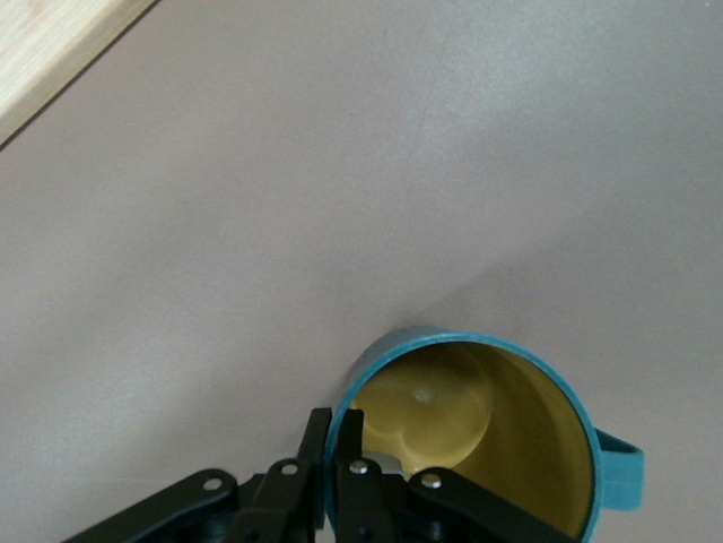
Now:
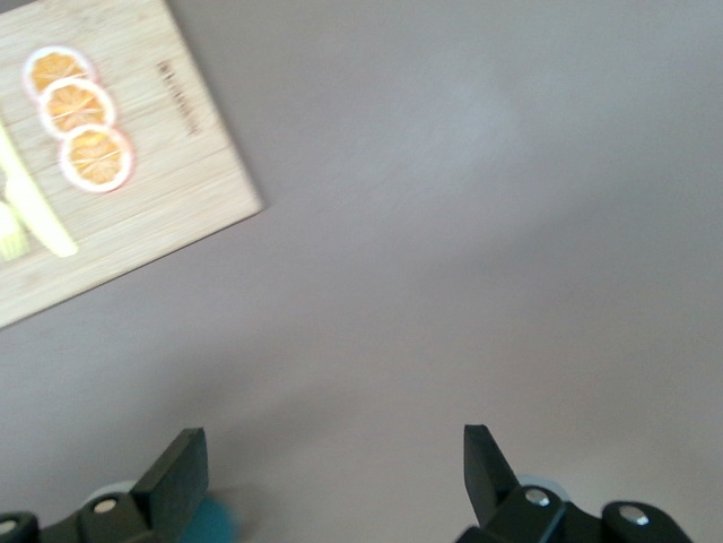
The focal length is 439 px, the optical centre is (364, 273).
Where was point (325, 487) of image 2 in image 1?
[640, 297]
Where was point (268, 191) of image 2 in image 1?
out of view
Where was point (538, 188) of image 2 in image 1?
out of view
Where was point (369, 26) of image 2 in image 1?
out of view
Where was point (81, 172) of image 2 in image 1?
out of view
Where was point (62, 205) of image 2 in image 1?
out of view
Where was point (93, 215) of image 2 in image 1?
out of view
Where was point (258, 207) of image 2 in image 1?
out of view
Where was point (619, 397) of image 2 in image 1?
out of view
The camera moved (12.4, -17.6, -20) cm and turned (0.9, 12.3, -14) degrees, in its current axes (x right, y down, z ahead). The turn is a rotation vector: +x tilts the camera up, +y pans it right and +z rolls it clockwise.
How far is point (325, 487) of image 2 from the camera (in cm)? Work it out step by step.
In image 1: (640, 297)
Lens distortion: small
Without the rotation = (640, 297) rotated by (-0.9, -12.3, 14) degrees = (511, 350)
Shift in x = 511 - 325 = 186 px
Pixels from centre = 511 - 364 = 147 px
Depth = (focal length * move right - pixels from centre * move ahead) / shift = (439 * 12.4 - 147 * (-20)) / 186 = (5443.6 - (-2940)) / 186 = 8383.6 / 186 = 45.1 cm
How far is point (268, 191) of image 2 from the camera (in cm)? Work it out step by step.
In image 1: out of view, so can't triangulate
Depth: about 42.5 cm
